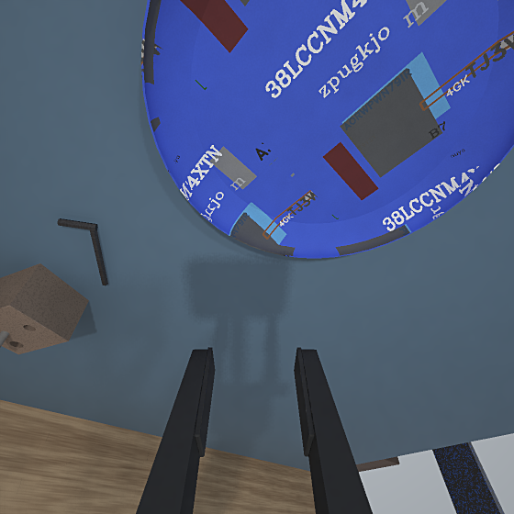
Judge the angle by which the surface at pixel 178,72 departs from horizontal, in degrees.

25

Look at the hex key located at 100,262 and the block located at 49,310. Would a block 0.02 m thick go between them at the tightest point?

yes

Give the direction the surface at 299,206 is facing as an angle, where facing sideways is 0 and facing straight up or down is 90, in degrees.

90

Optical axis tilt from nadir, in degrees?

44

